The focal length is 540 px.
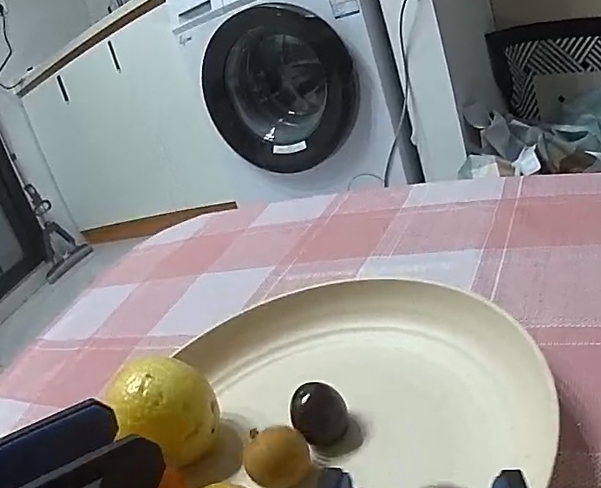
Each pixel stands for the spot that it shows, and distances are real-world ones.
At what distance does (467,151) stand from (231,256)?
104.8cm

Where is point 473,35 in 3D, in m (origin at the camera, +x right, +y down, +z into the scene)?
(0.462, -0.630, 1.417)

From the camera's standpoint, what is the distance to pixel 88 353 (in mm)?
375

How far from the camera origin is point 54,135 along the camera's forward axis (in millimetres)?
2167

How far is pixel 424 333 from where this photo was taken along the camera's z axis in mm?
231

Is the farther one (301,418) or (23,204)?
(23,204)

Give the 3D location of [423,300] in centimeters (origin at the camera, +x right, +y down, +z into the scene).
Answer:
(5.6, 2.5, 23.6)

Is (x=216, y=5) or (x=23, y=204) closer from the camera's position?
(x=216, y=5)

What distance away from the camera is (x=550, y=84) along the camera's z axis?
5.055 ft

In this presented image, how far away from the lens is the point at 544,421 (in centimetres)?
14.8

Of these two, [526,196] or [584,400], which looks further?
[526,196]

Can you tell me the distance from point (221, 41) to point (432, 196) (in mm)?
1172

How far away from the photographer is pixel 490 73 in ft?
4.971

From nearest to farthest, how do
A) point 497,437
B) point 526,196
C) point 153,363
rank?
point 497,437
point 153,363
point 526,196

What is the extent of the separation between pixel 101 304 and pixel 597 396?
1.326ft

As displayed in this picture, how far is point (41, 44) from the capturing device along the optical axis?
2.217 meters

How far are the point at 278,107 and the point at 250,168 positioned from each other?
0.212 m

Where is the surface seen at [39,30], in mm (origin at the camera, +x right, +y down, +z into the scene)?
(-1287, -1069, 2203)

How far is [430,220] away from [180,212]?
1.757 metres

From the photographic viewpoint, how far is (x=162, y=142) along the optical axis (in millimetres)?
1875

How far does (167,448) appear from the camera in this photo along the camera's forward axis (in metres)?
0.198

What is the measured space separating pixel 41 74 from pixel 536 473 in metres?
2.402

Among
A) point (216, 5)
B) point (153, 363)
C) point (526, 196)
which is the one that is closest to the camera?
point (153, 363)
